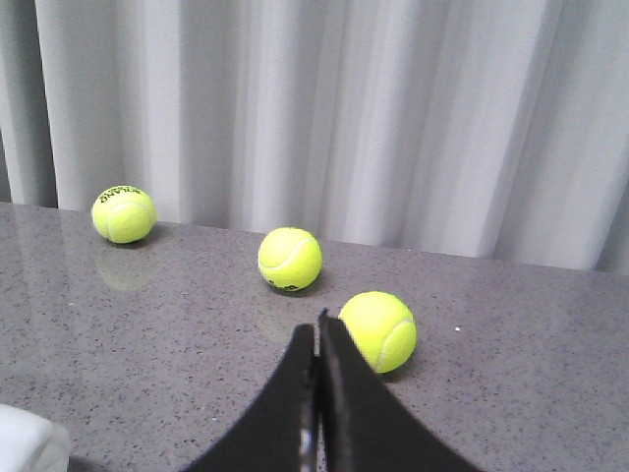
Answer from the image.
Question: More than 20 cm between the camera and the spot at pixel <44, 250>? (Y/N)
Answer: Y.

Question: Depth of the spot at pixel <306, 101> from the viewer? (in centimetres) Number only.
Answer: 59.3

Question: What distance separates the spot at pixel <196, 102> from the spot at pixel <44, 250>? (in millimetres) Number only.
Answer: 240

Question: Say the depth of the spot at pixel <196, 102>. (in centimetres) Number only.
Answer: 58.7

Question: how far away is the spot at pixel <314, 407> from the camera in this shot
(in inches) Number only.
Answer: 3.4

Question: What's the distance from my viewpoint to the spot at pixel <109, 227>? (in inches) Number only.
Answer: 21.3

